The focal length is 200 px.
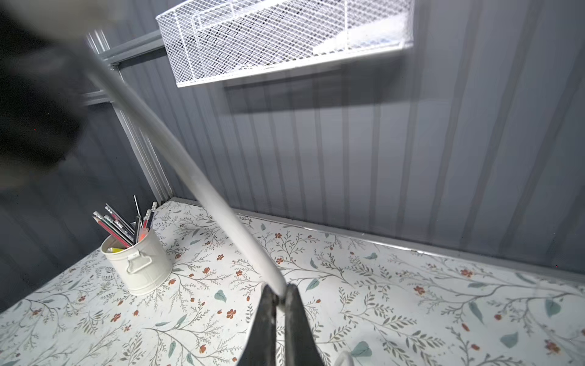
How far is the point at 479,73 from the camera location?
0.959 ft

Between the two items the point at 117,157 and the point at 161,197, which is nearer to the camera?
the point at 117,157

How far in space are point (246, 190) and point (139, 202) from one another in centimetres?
44.4

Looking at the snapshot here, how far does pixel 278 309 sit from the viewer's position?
8.0cm

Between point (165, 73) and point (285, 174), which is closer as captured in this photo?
point (285, 174)

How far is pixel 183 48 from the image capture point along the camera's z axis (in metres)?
0.346

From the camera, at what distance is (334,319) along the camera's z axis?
32.9 cm

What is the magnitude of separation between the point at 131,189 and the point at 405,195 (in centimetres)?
86.0

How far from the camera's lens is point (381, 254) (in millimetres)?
416

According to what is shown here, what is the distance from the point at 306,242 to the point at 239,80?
0.385 metres

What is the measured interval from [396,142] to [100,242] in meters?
0.879

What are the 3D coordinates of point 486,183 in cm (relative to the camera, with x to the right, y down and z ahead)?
(34.3, 0.7, 34.6)

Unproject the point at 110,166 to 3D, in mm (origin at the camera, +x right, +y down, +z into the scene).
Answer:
(-571, -41, 677)

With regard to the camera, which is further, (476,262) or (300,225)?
(300,225)

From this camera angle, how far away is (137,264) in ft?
1.320

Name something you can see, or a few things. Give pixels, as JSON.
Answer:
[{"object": "cord", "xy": [189, 164]}]

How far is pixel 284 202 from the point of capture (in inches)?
22.77

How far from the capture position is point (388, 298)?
343mm
